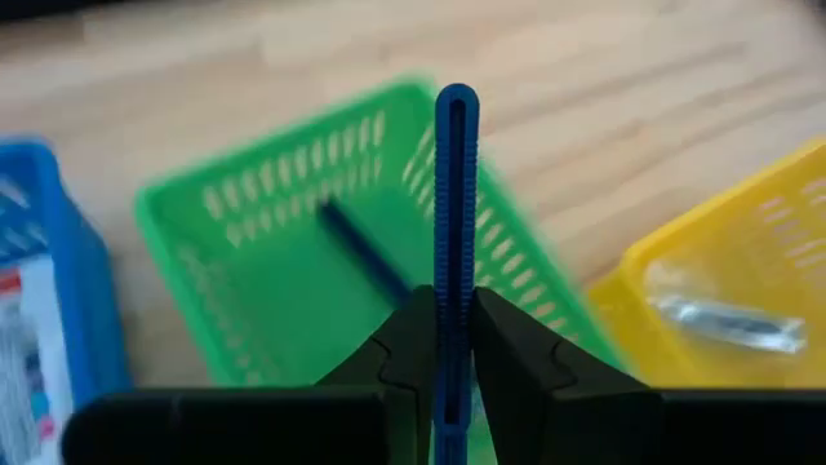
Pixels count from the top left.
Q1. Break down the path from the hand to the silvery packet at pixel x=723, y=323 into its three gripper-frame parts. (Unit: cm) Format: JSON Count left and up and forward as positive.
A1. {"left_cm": -14, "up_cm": -6, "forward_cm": 9}

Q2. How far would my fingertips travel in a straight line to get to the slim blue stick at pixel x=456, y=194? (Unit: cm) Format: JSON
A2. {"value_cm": 3}

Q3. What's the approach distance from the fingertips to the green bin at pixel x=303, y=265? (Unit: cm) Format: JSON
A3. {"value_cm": 7}

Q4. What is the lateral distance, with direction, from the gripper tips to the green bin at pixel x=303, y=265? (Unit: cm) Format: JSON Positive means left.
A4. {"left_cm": 6}

